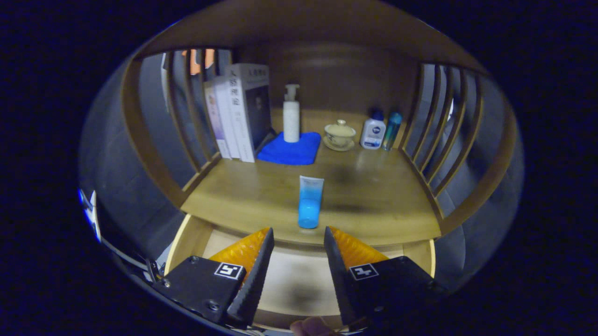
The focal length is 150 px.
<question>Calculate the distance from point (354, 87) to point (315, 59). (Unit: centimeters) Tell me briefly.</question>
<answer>The real-world distance between point (354, 87) and point (315, 59) is approximately 13.6 centimeters.</answer>
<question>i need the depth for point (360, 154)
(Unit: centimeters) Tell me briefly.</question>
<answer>The estimated depth of point (360, 154) from the camera is 39.5 centimeters.</answer>
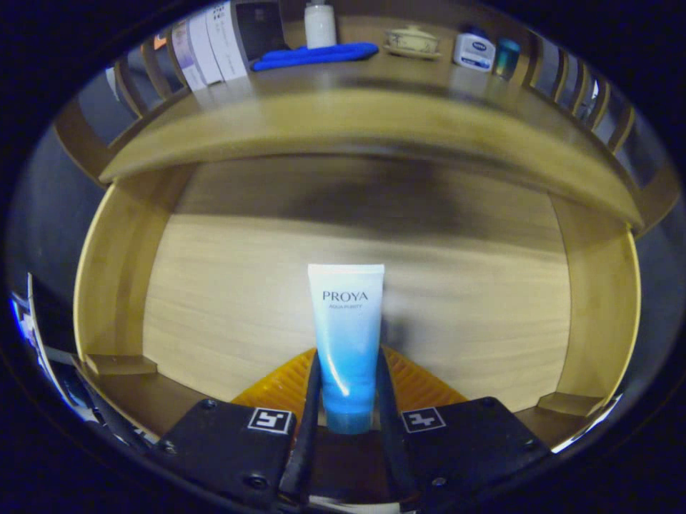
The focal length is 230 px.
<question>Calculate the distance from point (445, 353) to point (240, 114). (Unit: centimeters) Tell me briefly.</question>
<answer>The real-world distance between point (445, 353) and point (240, 114) is approximately 26.5 centimeters.</answer>
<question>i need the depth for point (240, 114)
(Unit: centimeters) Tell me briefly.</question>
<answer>The estimated depth of point (240, 114) from the camera is 11.4 centimeters.</answer>
